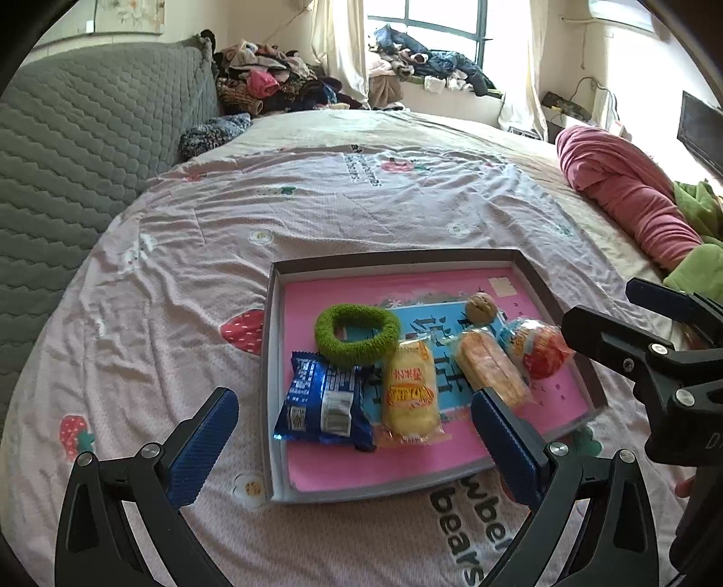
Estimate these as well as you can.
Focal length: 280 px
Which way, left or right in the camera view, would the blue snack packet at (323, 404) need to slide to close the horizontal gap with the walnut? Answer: right
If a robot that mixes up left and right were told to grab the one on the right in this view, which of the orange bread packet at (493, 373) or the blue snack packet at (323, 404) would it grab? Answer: the blue snack packet
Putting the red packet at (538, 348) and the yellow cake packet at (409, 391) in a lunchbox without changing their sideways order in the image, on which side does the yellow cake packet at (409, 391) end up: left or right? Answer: left
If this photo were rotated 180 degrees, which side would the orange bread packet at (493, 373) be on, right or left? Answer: left
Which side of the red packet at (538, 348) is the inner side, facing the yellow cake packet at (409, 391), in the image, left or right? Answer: left
